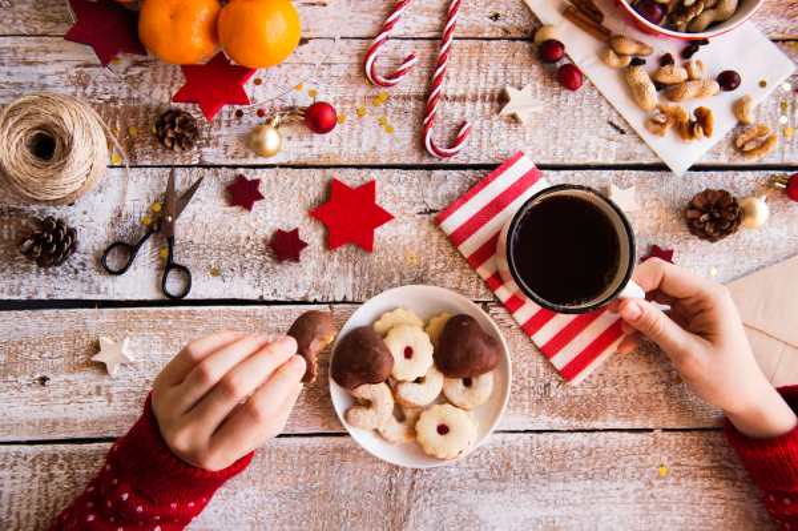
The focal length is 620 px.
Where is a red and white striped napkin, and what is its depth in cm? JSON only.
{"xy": [535, 320], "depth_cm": 47.5}
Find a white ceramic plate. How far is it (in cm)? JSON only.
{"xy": [426, 312], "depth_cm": 46.3}
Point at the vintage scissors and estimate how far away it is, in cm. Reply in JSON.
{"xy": [166, 232], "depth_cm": 45.9}
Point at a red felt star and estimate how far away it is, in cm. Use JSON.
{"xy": [353, 214], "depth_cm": 47.3}
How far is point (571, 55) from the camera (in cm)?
47.9
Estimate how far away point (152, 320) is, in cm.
47.4
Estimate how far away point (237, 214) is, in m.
0.476
